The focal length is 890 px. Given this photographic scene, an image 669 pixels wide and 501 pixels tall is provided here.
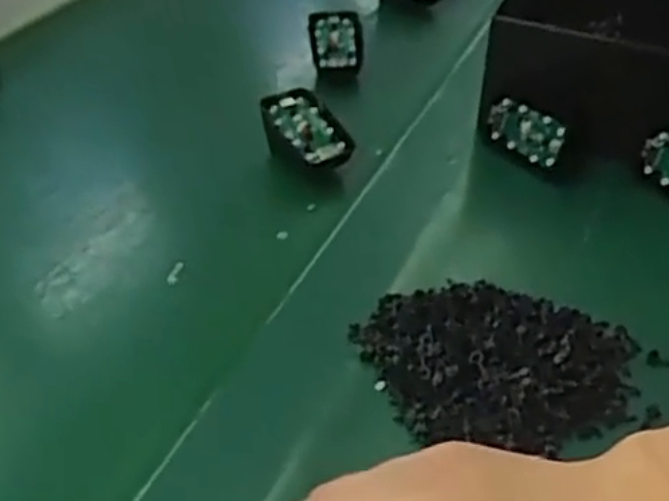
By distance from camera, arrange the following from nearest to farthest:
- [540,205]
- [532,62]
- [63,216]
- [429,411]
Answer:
[429,411] < [540,205] < [532,62] < [63,216]

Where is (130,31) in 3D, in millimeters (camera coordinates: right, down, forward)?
(-171, -184, 757)

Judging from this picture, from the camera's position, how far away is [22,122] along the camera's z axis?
797 mm

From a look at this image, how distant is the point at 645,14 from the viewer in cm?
68.7

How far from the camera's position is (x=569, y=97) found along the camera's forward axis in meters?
0.71

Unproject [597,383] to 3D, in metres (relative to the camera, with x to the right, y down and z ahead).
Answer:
(0.126, 0.064, 0.425)

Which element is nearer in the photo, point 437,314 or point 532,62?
point 437,314

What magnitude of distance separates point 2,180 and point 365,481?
656mm

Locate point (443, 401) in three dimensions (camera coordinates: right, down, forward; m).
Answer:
(0.051, 0.071, 0.417)

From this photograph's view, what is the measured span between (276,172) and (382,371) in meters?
0.21

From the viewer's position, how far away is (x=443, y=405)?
415 millimetres

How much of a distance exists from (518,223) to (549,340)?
4.62 inches

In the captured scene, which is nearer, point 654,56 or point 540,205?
point 540,205

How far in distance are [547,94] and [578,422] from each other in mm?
358

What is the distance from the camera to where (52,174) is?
84.5 centimetres

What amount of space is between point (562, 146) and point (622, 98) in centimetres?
18.3

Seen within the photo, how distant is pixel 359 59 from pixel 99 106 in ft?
0.80

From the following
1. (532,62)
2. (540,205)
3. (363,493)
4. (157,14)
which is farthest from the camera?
(157,14)

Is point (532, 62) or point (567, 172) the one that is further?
point (532, 62)

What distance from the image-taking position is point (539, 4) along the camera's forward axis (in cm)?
65.4

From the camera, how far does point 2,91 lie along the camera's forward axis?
771 millimetres

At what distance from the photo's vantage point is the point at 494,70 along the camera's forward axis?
25.64 inches

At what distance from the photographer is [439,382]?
424 mm
